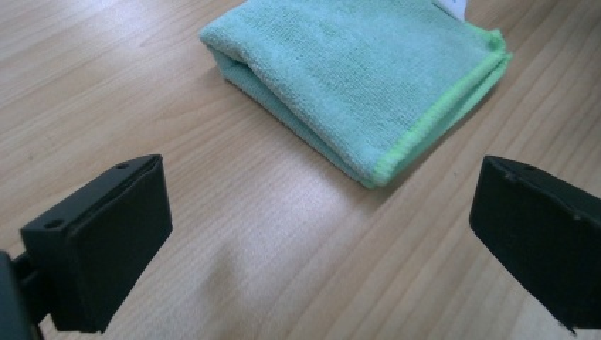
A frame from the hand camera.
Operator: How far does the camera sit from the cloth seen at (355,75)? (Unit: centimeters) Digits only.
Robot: 14.6
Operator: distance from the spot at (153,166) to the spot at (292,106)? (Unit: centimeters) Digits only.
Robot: 7.9
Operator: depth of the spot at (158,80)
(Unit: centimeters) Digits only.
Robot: 17.4
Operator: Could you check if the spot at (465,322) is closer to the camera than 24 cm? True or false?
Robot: true
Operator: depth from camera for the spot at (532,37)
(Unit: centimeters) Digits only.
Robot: 19.4
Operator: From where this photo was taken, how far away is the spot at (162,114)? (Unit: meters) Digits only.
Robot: 0.163
